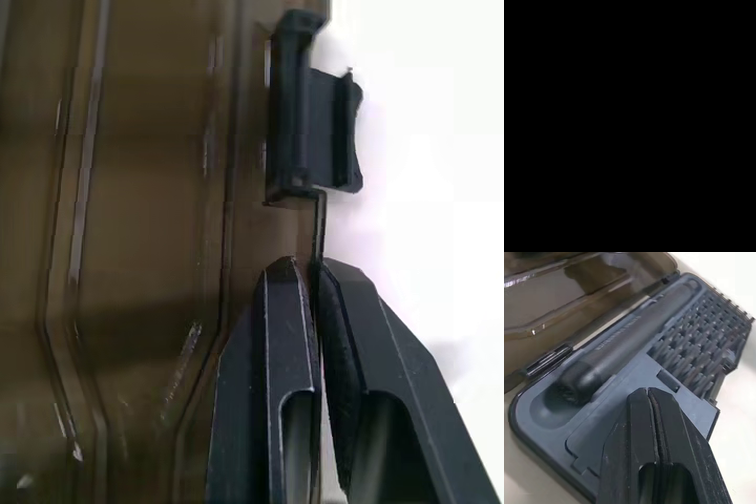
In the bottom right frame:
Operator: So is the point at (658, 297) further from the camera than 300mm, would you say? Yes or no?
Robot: No.
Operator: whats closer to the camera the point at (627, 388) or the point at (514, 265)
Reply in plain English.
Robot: The closer one is the point at (627, 388).
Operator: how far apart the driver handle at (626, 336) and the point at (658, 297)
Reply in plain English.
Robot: About 65mm apart.
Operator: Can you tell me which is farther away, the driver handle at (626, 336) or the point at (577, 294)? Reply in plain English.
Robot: My answer is the point at (577, 294).
